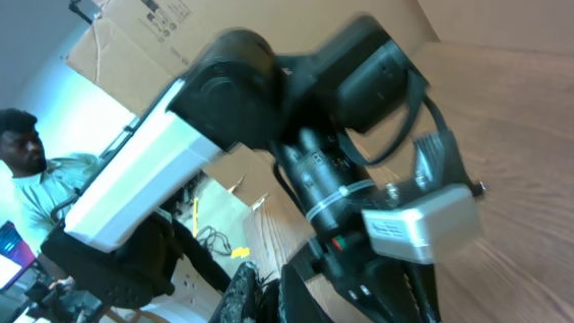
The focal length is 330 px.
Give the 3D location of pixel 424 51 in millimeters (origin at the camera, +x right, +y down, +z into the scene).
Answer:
(412, -332, 997)

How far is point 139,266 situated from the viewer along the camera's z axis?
0.34 m

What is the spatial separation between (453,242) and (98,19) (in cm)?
89.6

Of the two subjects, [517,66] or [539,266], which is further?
[517,66]

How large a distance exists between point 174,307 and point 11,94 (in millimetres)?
3467

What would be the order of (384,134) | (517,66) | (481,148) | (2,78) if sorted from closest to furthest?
(481,148) < (517,66) < (384,134) < (2,78)

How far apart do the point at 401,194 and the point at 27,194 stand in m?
1.71

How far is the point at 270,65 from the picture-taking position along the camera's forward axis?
23.6 centimetres

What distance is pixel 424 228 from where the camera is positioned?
156mm

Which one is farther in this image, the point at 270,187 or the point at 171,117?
the point at 270,187

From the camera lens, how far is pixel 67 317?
54.87 inches

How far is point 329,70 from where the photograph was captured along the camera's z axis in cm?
22.1

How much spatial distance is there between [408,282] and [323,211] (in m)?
0.07

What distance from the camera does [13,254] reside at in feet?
9.17

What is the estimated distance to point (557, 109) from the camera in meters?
0.59

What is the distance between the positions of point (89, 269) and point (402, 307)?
28.7 centimetres

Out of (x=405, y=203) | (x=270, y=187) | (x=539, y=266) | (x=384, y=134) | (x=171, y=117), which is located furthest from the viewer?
(x=270, y=187)

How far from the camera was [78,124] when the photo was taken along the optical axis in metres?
3.08

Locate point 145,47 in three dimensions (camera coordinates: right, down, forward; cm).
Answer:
(-35.9, -29.0, 82.0)

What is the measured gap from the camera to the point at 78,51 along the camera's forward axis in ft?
2.60

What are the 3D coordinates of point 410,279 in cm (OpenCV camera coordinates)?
(7.9, 7.5, 21.2)

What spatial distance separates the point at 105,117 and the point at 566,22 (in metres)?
3.40

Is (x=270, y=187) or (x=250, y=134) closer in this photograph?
(x=250, y=134)
